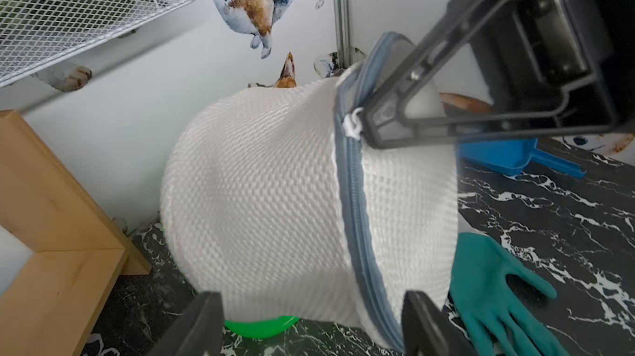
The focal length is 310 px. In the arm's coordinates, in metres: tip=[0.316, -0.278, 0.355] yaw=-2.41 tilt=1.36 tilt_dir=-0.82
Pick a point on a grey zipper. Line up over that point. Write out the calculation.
Grey zipper: pixel (353, 197)
Where the gripper would land: below the image
Offset right in the image: about 0.016 m
Offset up in the image: about 0.038 m
Image right, in the arm's axes = (cos(yaw), sin(yaw)) = (cos(-2.41), sin(-2.41)) = (-0.744, -0.668)
Image up, in the arm's axes = (-sin(yaw), cos(yaw)) = (0.668, -0.744)
Move = offset right * image right + offset up * image up = 0.016 * (-0.744, -0.668) + 0.038 * (0.668, -0.744) = (0.013, -0.039) m
New position = tip + move = (0.316, -0.278) + (0.013, -0.039) = (0.329, -0.317) m
Distance to move = sqrt(0.013^2 + (-0.039)^2) = 0.041 m
Lined up already (within 0.02 m)? 0.041 >= 0.02, so no
